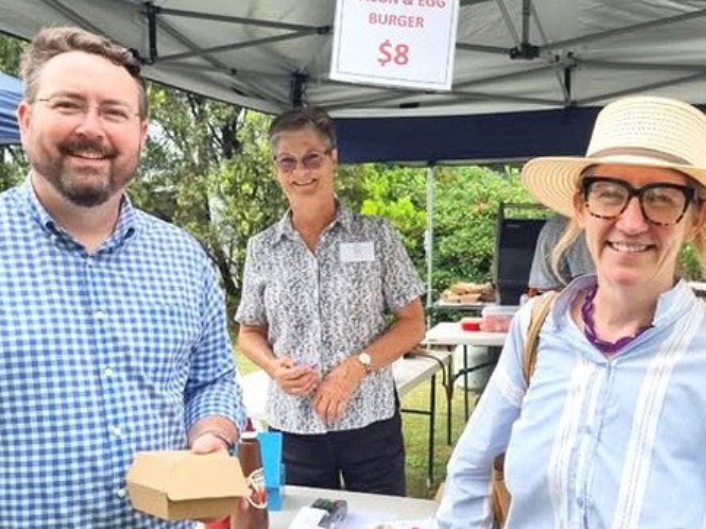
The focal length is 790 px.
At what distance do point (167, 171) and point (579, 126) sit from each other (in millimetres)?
8459

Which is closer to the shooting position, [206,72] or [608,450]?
[608,450]

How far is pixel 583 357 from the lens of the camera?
1.25 m

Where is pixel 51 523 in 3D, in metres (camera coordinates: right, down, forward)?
(-0.50, 0.43, 1.27)

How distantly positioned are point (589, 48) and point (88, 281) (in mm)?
4112

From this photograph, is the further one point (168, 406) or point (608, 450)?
point (168, 406)

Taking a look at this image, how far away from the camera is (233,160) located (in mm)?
11811

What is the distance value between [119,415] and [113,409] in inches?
0.6

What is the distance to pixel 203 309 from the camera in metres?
1.63

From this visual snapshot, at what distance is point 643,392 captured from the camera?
3.84 feet

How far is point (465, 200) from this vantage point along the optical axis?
1201 centimetres

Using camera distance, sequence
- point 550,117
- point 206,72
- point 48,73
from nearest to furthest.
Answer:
point 48,73 < point 206,72 < point 550,117

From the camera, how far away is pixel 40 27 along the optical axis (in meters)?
3.50

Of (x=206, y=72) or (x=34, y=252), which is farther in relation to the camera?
(x=206, y=72)

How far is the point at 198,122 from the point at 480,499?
38.6 feet

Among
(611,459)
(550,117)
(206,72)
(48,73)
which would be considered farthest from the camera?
(550,117)

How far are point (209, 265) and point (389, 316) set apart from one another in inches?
48.1

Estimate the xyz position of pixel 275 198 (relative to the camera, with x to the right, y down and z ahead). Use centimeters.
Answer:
(-115, -98, 1172)

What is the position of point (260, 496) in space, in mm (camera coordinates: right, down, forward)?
(-226, 568, 1904)

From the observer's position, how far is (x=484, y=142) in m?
6.01

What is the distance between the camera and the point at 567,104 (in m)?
5.62

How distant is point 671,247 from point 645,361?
181mm

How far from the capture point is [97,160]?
54.0 inches
